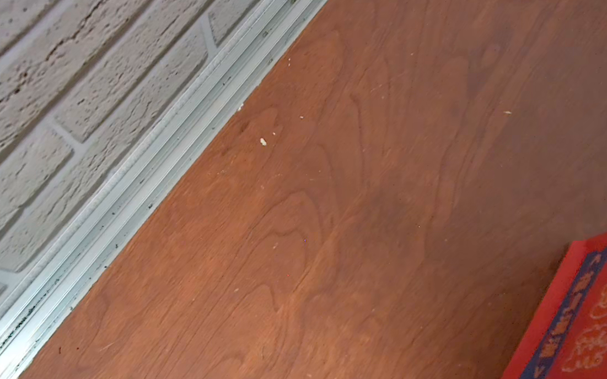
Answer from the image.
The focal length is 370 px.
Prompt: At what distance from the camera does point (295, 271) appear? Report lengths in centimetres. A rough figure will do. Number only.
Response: 28

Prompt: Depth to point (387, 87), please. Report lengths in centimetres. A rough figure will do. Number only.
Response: 33

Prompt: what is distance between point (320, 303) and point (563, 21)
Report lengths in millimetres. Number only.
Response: 320

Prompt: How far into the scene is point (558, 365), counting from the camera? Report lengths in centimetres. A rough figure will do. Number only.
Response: 22

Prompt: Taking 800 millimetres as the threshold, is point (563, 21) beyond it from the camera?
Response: No.

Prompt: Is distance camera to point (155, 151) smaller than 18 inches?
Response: Yes.

